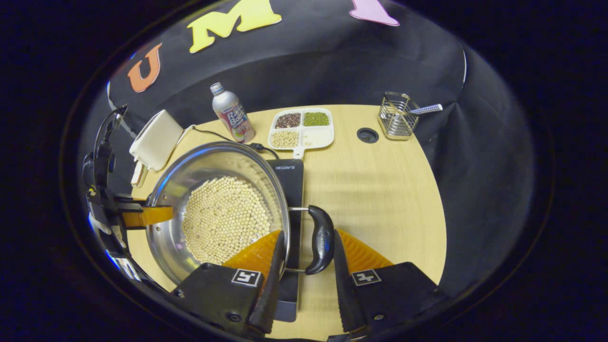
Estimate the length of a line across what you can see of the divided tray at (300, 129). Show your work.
True span ≈ 16.1 cm
Opposite edges: (268, 136), (334, 130)
Span in the image = √((334 - 268)² + (136 - 130)²) = 66 px
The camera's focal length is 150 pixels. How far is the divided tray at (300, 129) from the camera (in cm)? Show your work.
Depth = focal length × true span / span in the image = 150 × 16.1 / 66 = 36.6 cm
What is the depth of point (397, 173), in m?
0.271
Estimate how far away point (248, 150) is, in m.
0.185
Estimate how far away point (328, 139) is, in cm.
32.9
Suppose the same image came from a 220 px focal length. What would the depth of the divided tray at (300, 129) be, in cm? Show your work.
Depth = focal length × true span / span in the image = 220 × 16.1 / 66 = 53.7 cm
